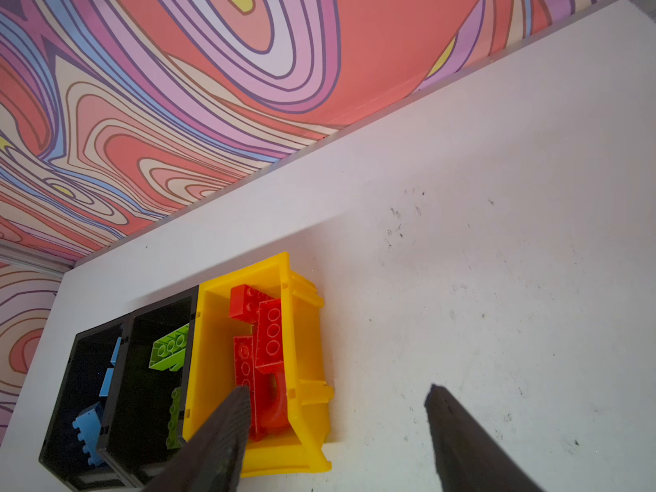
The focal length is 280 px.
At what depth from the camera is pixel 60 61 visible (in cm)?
36.1

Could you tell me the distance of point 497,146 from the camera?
0.305m

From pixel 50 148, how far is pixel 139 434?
0.447 meters

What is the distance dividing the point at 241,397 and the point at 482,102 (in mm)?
391

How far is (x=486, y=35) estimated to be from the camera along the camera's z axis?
359 millimetres

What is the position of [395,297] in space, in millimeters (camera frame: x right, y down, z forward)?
(72, 52, 293)

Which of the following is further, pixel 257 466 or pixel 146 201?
pixel 146 201

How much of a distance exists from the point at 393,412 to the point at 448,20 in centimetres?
43.1

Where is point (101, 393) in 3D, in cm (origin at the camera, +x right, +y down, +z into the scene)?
(-28.9, 17.7, 36.2)

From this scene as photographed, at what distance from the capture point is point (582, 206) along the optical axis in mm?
245

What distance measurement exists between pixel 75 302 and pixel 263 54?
0.637 metres

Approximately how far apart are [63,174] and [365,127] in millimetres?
540

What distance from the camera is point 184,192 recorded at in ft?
1.836

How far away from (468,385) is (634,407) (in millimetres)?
104

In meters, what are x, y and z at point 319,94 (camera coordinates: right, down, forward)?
(-0.013, -0.213, 0.414)

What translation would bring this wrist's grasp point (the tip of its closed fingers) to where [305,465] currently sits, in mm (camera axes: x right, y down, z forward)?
(-20, 127, 145)

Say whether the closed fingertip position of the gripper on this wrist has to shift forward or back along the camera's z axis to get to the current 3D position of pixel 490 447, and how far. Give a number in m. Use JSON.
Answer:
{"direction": "back", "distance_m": 0.030}

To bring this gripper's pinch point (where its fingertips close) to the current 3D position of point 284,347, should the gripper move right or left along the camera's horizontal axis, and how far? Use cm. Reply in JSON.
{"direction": "left", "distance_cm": 3.9}

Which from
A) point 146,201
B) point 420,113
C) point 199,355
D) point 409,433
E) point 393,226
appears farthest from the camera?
point 146,201

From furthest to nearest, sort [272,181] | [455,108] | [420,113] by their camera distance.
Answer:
[272,181] > [420,113] > [455,108]

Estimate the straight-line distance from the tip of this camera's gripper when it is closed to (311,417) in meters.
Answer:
0.163

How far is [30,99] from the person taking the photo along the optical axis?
0.397 m

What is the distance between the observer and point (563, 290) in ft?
0.752

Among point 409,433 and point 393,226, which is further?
point 393,226

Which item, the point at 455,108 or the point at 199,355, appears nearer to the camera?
the point at 199,355

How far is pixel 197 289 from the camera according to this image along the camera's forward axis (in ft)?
1.054

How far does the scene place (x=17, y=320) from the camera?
641mm
